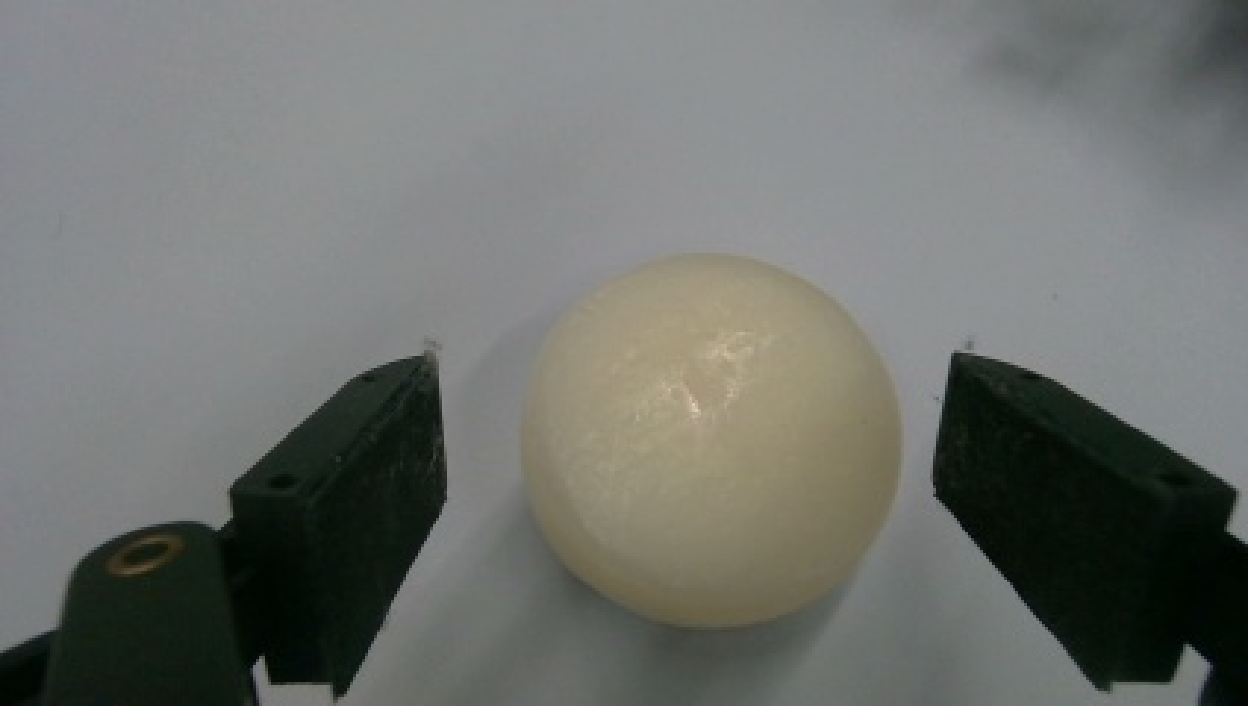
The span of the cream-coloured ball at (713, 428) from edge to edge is 6.2 cm.
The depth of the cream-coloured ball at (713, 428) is 10.3 cm.
